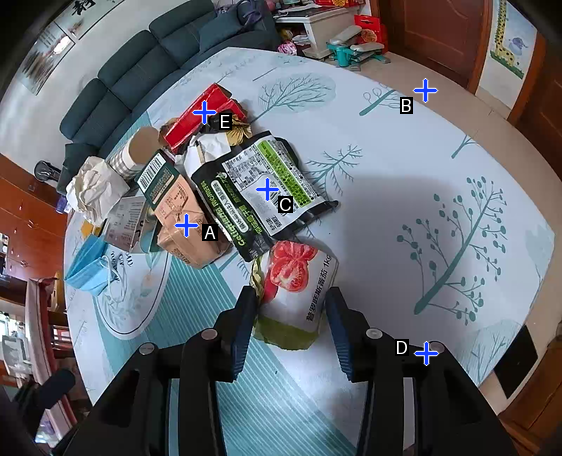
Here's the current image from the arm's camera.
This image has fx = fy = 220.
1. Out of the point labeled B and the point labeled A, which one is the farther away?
the point labeled B
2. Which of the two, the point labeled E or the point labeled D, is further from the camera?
the point labeled E
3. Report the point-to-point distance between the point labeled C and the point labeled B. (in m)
roughly 1.473 m
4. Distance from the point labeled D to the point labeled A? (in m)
roughly 0.145 m
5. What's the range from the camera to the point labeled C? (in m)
roughly 0.138 m
